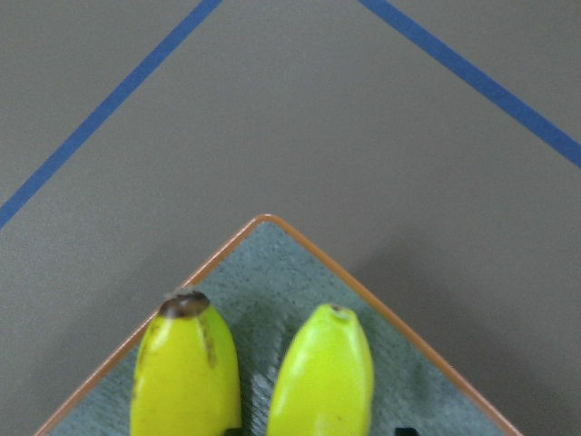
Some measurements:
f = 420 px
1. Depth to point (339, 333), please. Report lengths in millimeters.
139 mm.
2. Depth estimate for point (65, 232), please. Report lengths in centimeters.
It's roughly 24.8 cm from the lens.
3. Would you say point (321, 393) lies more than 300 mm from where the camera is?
No
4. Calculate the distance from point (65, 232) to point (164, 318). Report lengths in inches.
Looks like 5.6 in.
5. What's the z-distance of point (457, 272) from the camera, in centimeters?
It's about 21.3 cm away.
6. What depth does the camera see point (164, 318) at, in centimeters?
14.1 cm or so.
